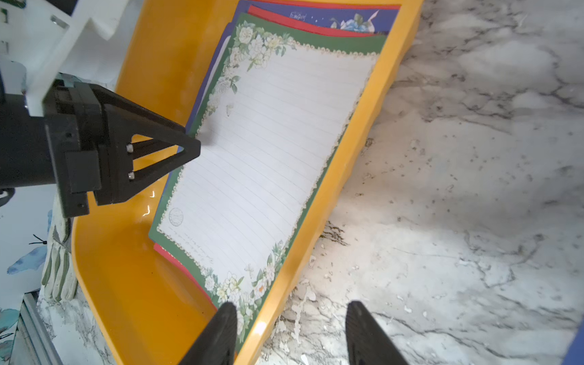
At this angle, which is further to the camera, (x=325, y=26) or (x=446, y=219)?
(x=325, y=26)

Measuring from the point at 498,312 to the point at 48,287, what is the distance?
63.3cm

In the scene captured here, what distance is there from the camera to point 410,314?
0.154 m

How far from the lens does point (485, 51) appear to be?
0.501 feet

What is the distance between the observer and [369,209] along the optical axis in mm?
173

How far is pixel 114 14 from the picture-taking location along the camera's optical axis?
12.7cm

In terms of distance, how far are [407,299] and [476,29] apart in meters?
0.175

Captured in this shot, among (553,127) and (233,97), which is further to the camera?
(233,97)

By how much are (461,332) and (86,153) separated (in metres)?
0.246

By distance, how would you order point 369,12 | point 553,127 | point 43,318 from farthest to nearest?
point 43,318 > point 369,12 > point 553,127

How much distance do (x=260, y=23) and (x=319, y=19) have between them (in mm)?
59

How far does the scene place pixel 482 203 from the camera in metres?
0.144

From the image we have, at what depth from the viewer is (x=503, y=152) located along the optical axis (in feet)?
0.468

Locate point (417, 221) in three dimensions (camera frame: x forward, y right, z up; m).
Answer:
(0.159, 0.086, -0.025)

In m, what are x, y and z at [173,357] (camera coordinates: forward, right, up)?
(0.191, -0.102, -0.141)

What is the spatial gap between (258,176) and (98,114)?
0.113m

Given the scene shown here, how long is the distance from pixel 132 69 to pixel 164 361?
24.8 centimetres

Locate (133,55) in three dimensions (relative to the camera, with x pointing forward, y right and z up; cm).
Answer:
(21.4, -15.1, 11.3)

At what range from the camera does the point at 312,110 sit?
0.594 ft

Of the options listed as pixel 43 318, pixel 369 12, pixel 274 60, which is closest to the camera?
pixel 369 12

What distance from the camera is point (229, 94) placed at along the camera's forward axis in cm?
22.0

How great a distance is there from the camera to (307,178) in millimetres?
175
